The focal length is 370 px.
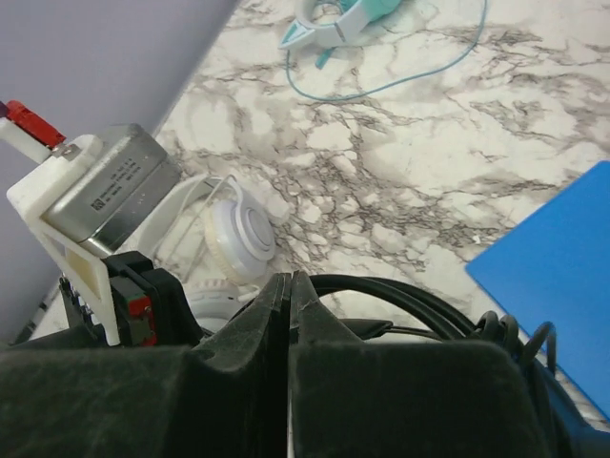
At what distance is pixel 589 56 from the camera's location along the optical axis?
371 mm

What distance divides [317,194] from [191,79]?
0.31 meters

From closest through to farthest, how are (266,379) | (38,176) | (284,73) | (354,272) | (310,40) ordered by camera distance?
(266,379) < (38,176) < (354,272) < (310,40) < (284,73)

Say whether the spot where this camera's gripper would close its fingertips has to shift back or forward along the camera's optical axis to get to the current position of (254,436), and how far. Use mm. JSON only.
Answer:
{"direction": "back", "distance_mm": 87}

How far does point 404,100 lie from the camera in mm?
427

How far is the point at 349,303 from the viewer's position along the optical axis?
373 mm

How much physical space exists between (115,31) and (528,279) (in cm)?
58.0

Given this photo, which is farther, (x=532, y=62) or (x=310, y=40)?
(x=310, y=40)

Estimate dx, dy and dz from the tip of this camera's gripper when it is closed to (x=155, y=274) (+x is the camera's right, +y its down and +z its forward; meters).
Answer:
(-0.057, -0.002, 0.004)

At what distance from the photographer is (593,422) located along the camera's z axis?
11.00 inches

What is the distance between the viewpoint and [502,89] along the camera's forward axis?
0.39 m

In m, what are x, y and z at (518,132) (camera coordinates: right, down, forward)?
(0.211, -0.100, 0.370)

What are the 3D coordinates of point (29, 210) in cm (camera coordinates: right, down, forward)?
(-8.2, -0.6, 10.8)

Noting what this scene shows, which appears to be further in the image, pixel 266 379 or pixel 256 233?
pixel 256 233

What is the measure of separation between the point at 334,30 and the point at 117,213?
1.315 feet

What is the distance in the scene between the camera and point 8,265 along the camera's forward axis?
0.51m

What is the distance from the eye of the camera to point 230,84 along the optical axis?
535 mm

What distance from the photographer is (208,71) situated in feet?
1.84

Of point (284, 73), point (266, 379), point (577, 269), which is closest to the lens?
point (266, 379)

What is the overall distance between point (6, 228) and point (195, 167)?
0.26m

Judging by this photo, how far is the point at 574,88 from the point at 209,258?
0.43 metres

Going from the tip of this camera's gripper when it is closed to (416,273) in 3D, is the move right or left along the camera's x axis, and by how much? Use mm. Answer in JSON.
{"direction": "right", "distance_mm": 110}

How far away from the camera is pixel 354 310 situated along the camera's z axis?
370mm

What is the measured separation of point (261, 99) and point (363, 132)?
15.8 cm

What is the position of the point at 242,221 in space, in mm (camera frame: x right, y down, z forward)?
(-63, -10, 363)

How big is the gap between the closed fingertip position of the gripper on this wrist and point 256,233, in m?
0.23
